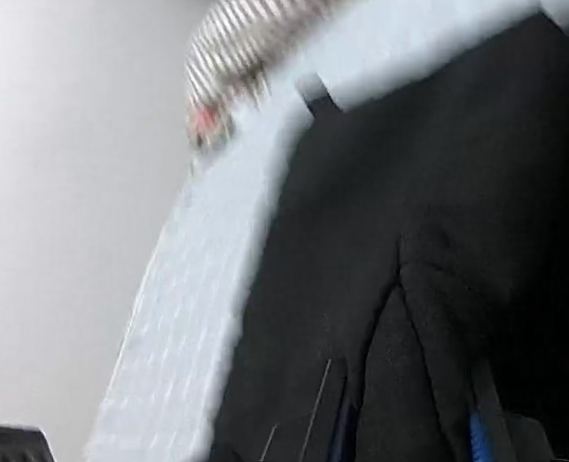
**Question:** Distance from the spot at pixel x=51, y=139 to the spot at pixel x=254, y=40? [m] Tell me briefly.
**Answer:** Somewhere around 1.05 m.

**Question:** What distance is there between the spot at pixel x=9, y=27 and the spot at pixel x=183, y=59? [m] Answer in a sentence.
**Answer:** My estimate is 0.76 m.

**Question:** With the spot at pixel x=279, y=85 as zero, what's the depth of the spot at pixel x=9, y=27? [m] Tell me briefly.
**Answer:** 0.82 m behind.

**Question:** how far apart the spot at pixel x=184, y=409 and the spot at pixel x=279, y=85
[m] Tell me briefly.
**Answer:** roughly 0.60 m

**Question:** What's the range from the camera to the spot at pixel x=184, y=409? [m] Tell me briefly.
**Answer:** Approximately 0.61 m.

